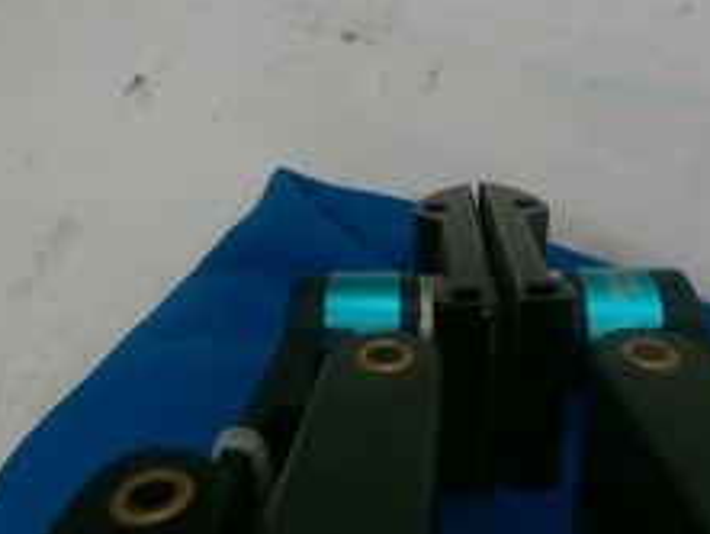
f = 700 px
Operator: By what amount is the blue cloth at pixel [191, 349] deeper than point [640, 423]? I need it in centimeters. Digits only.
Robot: 10.0
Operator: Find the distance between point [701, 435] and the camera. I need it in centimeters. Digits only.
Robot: 5.9
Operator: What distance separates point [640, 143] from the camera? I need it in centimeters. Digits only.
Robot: 13.1
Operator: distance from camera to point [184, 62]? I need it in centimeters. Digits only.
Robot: 21.2
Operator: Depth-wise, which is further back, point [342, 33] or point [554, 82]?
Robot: point [342, 33]
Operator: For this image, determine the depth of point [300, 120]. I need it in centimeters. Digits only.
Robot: 17.9
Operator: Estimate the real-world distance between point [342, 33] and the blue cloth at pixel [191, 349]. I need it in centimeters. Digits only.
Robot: 9.0
